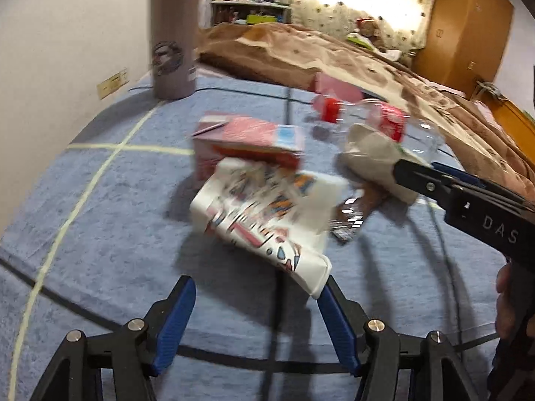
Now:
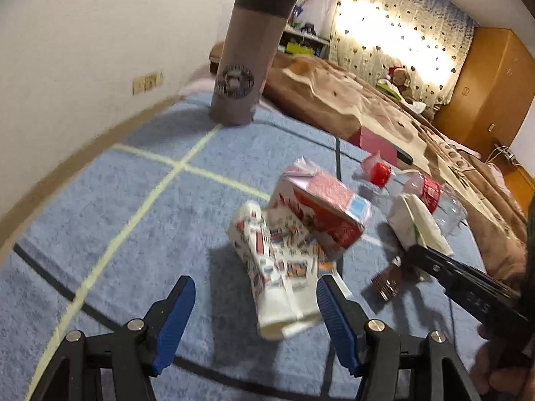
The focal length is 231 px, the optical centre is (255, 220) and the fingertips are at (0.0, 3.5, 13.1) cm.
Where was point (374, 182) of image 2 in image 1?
[328, 120]
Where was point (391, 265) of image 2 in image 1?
[350, 198]
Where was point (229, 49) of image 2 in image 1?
[152, 28]
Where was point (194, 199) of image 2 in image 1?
[129, 173]
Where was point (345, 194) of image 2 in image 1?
[268, 129]
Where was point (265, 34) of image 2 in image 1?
[184, 6]
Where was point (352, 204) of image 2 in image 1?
[278, 135]
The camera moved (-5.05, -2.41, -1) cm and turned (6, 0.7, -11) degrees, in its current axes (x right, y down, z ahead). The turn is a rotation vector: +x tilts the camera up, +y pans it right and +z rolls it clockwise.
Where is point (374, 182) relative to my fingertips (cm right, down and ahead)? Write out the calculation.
In image 1: (328, 120)
Lens distortion: too large to triangulate
Estimated depth ~ 24.7 cm
Right of the camera ~ 14.3 cm
Down from the camera ~ -4.6 cm
From the fingertips = (right, down, depth) - fingertips = (14.3, -4.6, 24.7) - (0.0, 3.5, 13.1) = (14.3, -8.1, 11.6) cm
Between the fingers? no
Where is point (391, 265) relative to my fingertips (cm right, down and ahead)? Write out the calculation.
In image 1: (350, 198)
Lens distortion: too large to triangulate
Estimated depth ~ 18.0 cm
Right of the camera ~ 12.3 cm
Down from the camera ~ 4.0 cm
From the fingertips = (right, down, depth) - fingertips = (12.3, 4.0, 18.0) - (0.0, 3.5, 13.1) = (12.3, 0.5, 4.9) cm
Between the fingers? no
